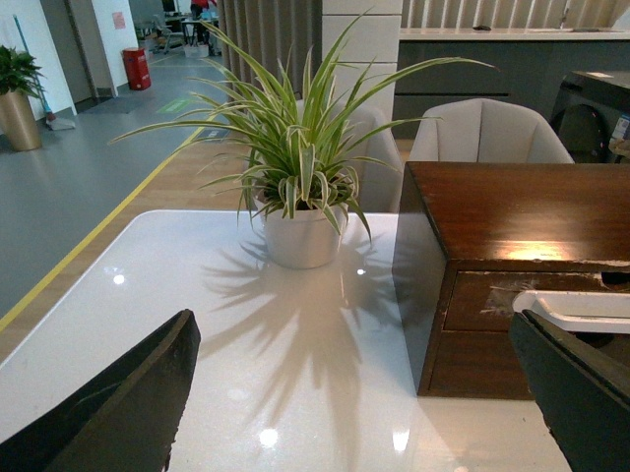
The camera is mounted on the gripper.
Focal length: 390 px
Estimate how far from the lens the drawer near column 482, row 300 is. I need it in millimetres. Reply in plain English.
Seen from the camera, the drawer near column 482, row 300 lies at a depth of 383 millimetres.
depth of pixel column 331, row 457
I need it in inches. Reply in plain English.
Pixel column 331, row 457 lies at roughly 16.2 inches from the camera.
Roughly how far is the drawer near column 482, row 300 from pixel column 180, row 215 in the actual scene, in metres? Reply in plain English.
A straight line from the drawer near column 482, row 300 to pixel column 180, row 215 would be 0.683 metres long.
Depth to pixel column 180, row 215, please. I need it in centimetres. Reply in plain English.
The estimated depth of pixel column 180, row 215 from the camera is 87.3 centimetres.
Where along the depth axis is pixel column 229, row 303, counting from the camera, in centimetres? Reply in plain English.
From the viewpoint of this photo, pixel column 229, row 303 is 62.2 centimetres away.
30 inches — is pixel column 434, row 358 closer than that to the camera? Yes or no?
yes
